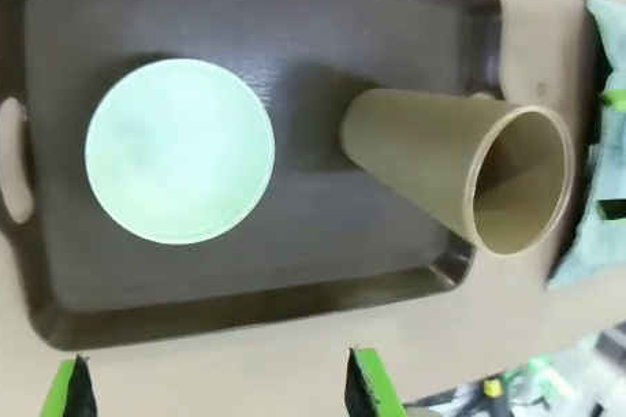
> To get to the mint green bowl @ 181,137, must the dark tray @ 317,25 move right or left in the picture?
left
> So in this shot, is the mint green bowl @ 181,137 right or left of the tan tumbler?
left
> Which is it in the photo: is the dark tray @ 317,25 up or down from the mint green bowl @ 181,137?
up
> Is the width of the mint green bowl @ 181,137 shorter than 0.3 metres? Answer yes or no.
yes
